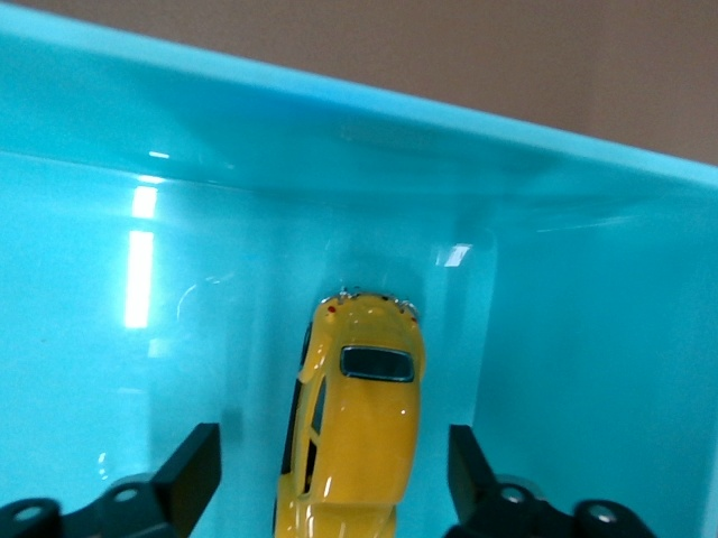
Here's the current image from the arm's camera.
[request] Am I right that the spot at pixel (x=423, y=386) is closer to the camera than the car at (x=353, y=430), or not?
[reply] Nope
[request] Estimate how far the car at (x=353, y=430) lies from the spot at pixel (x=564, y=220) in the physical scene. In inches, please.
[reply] roughly 4.1in
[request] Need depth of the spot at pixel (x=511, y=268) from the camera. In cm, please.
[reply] About 17.8cm.
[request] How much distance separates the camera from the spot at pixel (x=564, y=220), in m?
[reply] It's roughly 0.152m from the lens.
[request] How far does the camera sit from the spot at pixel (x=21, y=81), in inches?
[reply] About 3.3in from the camera.
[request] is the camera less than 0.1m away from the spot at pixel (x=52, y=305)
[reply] Nope
